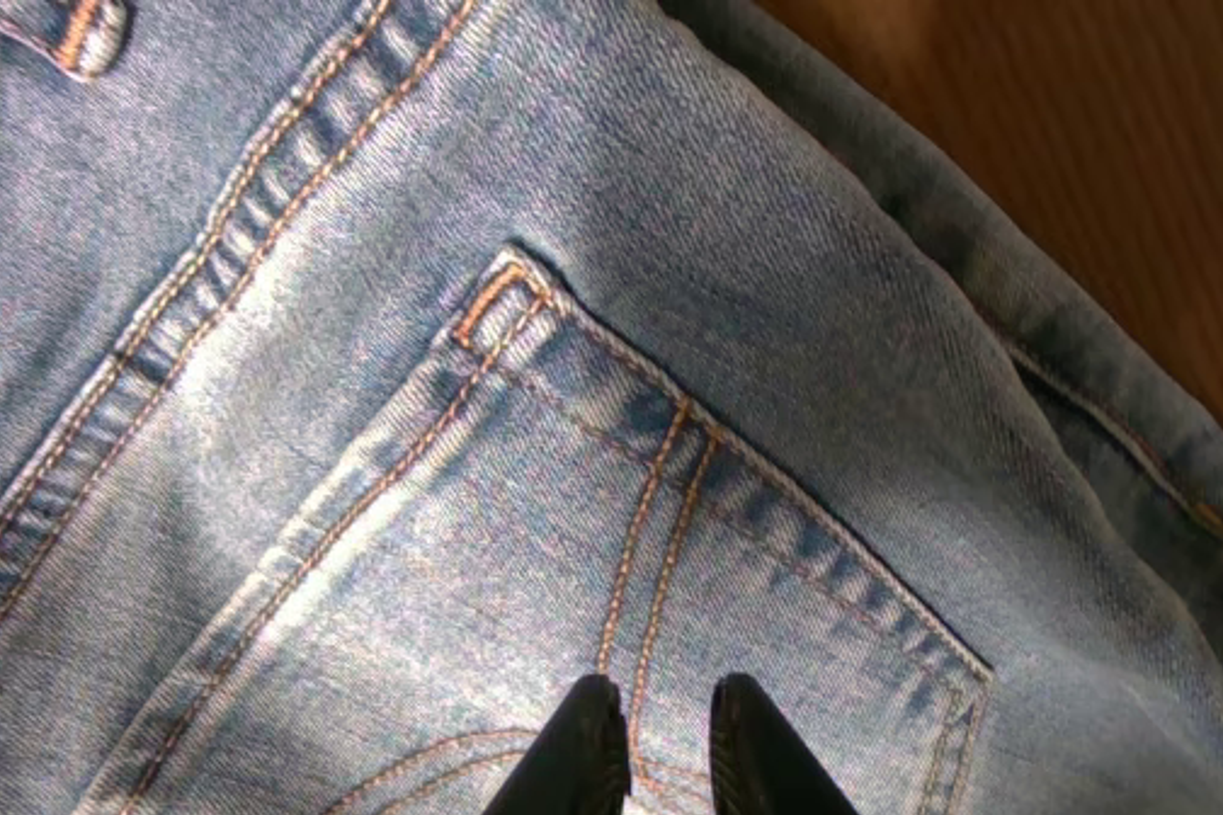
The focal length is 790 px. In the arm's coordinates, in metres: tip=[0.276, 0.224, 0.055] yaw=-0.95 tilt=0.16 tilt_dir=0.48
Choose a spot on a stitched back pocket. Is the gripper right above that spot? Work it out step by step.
Stitched back pocket: at (547, 534)
Where the gripper would land: (659, 601)
Error right in the image ≈ -0.017 m
Error up in the image ≈ 0.012 m
Image right, in the arm's axes = (cos(yaw), sin(yaw)) = (cos(-0.95), sin(-0.95)) = (0.582, -0.813)
Image up, in the arm's axes = (-sin(yaw), cos(yaw)) = (0.813, 0.582)
Move = error right * image right + error up * image up = -0.017 * (0.582, -0.813) + 0.012 * (0.813, 0.582) = (0.000, 0.021) m
Target = tip + move = (0.276, 0.224) + (0.000, 0.021) = (0.276, 0.245) m
Length of the move = sqrt(0.000^2 + 0.021^2) = 0.021 m
Lined up (within 0.02 m)? 0.021 >= 0.02, so no
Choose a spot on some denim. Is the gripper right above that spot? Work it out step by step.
Denim: at (486, 360)
Where the gripper would land: (659, 601)
Error right in the image ≈ -0.023 m
Error up in the image ≈ 0.040 m
Image right, in the arm's axes = (cos(yaw), sin(yaw)) = (cos(-0.95), sin(-0.95)) = (0.582, -0.813)
Image up, in the arm's axes = (-sin(yaw), cos(yaw)) = (0.813, 0.582)
Move = error right * image right + error up * image up = -0.023 * (0.582, -0.813) + 0.040 * (0.813, 0.582) = (0.019, 0.042) m
Target = tip + move = (0.276, 0.224) + (0.019, 0.042) = (0.295, 0.266) m
Length of the move = sqrt(0.019^2 + 0.042^2) = 0.046 m
Lined up (within 0.02 m)? 0.046 >= 0.02, so no
